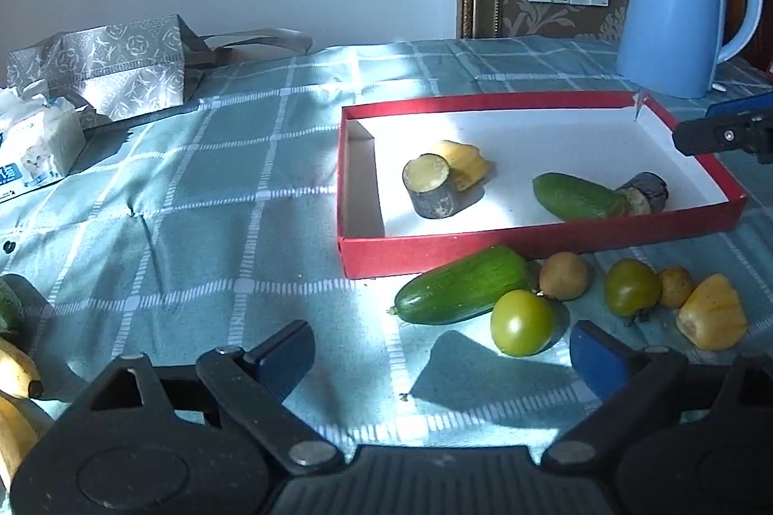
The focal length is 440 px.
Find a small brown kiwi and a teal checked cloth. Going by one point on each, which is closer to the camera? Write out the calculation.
Small brown kiwi: at (565, 276), depth ≈ 25.1 cm
Teal checked cloth: at (220, 227), depth ≈ 30.2 cm
Depths: 25.1 < 30.2
Closer: small brown kiwi
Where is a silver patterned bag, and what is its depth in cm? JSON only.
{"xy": [101, 70], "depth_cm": 41.5}
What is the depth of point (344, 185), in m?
0.31
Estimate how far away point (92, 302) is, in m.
0.24
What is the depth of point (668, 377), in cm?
7.9
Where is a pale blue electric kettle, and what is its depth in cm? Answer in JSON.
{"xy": [674, 13], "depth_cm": 49.1}
